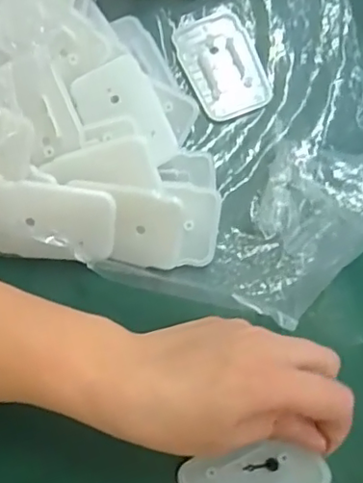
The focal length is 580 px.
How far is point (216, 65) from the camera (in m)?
0.355
